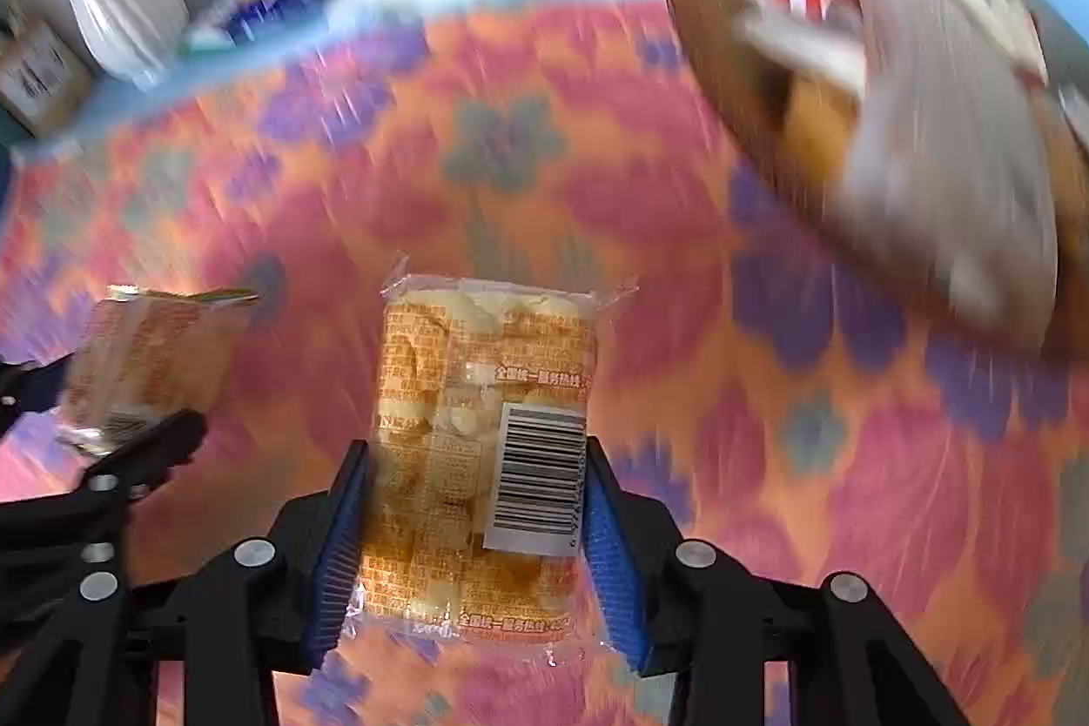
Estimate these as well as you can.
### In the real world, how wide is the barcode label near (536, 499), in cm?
1.8

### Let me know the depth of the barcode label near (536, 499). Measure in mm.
103

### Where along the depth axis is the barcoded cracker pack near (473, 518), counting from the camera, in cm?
10.3

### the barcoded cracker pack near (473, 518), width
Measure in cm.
4.4

